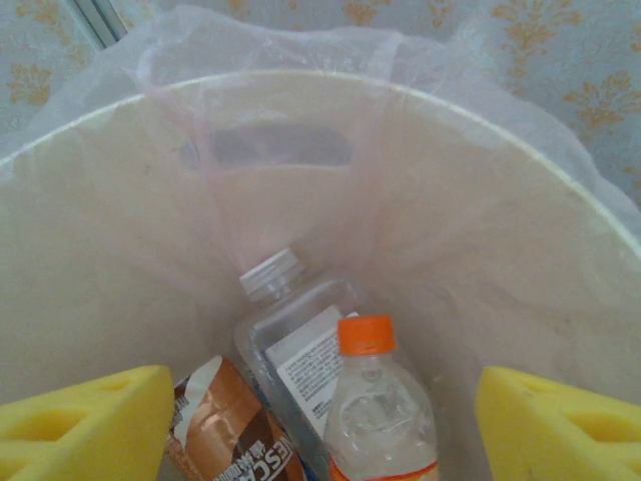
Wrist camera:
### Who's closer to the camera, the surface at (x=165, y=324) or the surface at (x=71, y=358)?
surface at (x=71, y=358)

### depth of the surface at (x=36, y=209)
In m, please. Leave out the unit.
0.167

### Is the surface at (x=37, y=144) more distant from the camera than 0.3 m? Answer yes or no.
No.

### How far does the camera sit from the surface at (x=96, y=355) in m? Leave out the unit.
0.206

